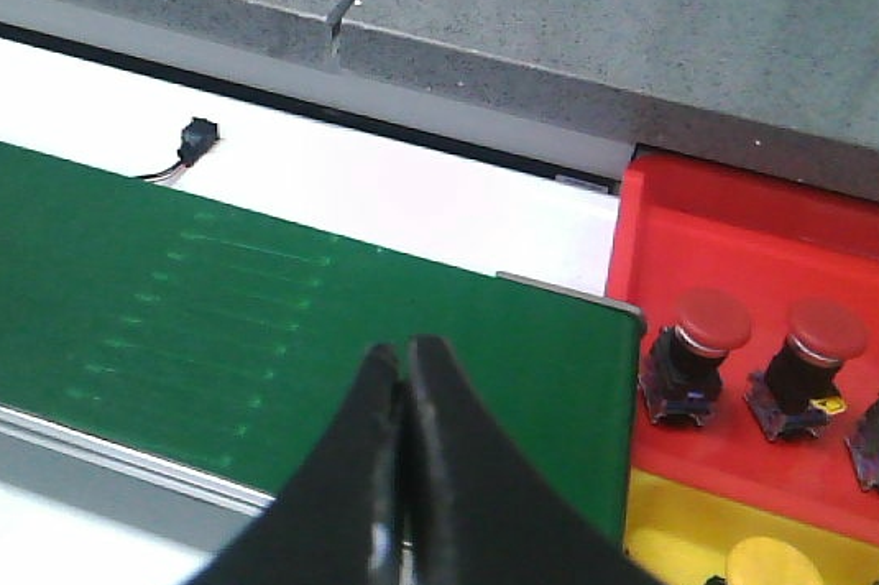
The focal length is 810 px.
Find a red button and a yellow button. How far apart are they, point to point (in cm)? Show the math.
Red button: at (825, 326), depth ≈ 40.3 cm
Yellow button: at (763, 567), depth ≈ 31.1 cm
Difference across the image ≈ 10.4 cm
Depth difference = 40.3 - 31.1 = 9.2 cm
Straight-line distance = √(difference across the image² + depth difference²) = √(10.4² + 9.2²) = 13.9 cm
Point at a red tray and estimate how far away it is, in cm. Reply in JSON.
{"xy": [702, 225], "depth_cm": 56.8}
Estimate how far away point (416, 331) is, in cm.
39.3
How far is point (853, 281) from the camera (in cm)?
53.8
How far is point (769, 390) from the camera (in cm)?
43.4
